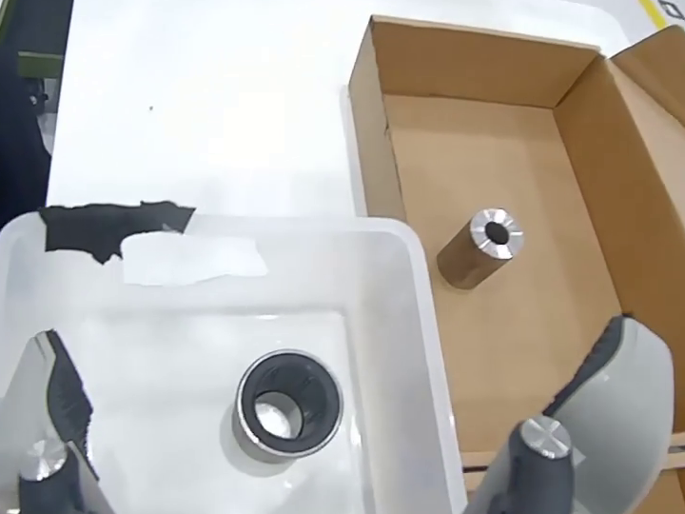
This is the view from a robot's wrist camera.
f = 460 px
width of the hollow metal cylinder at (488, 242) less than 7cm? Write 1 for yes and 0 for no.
1
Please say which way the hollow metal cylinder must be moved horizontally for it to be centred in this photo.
left
